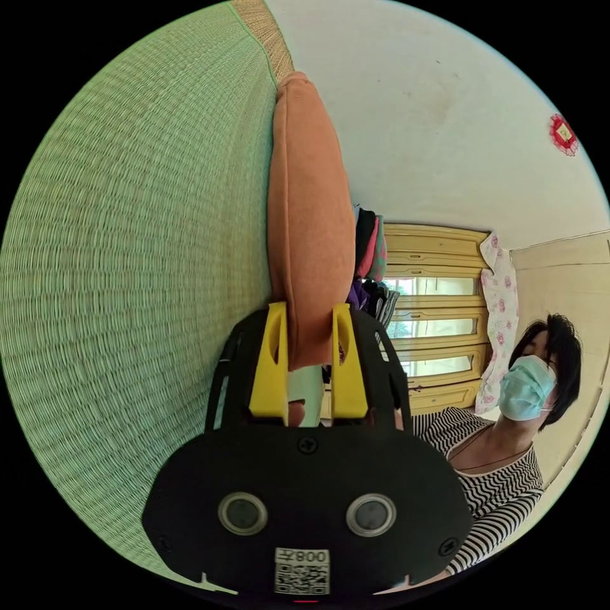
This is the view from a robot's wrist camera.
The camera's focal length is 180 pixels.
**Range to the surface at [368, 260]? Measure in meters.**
1.057 m.

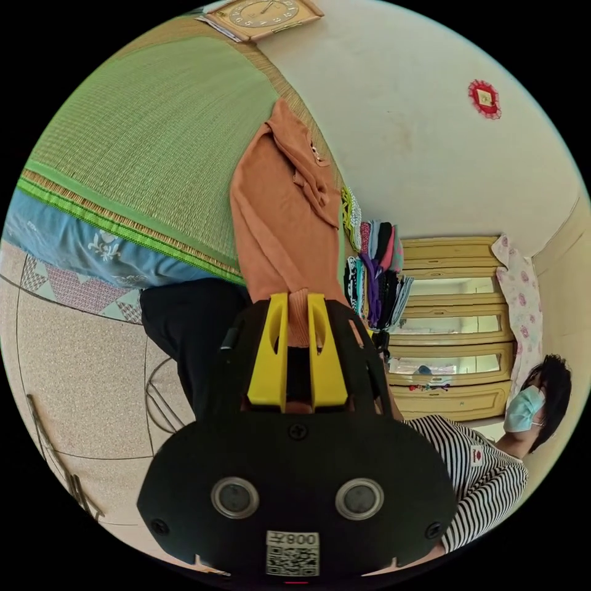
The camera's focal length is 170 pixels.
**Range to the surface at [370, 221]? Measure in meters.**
1.323 m.

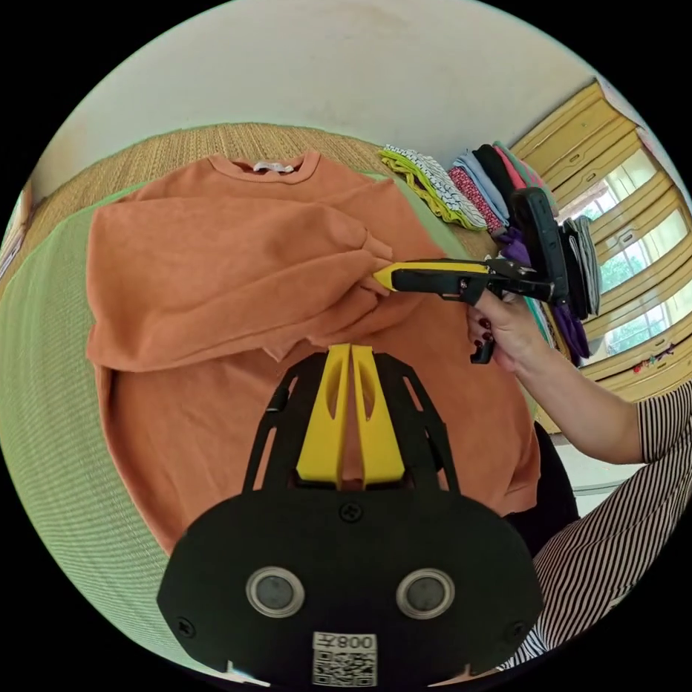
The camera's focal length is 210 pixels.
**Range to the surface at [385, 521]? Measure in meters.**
0.042 m.

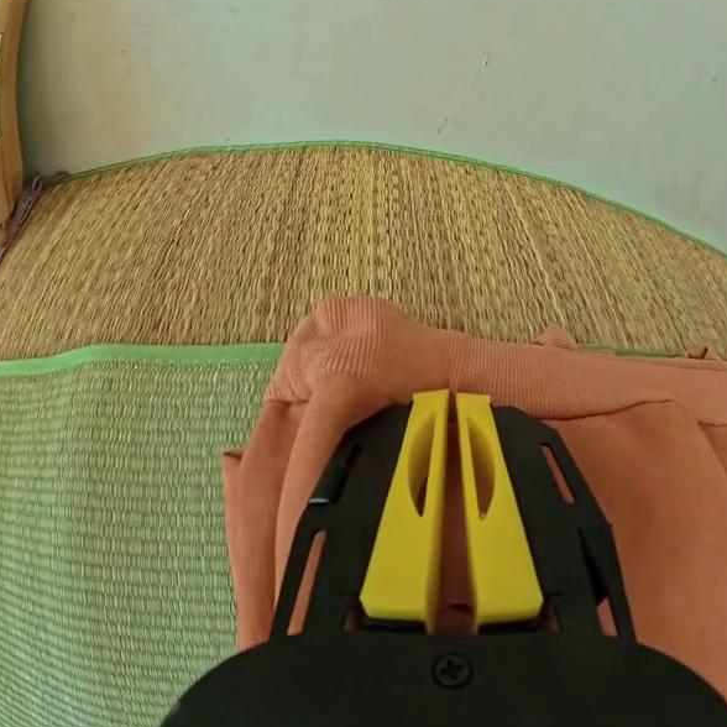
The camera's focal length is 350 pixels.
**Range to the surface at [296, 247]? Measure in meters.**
0.278 m.

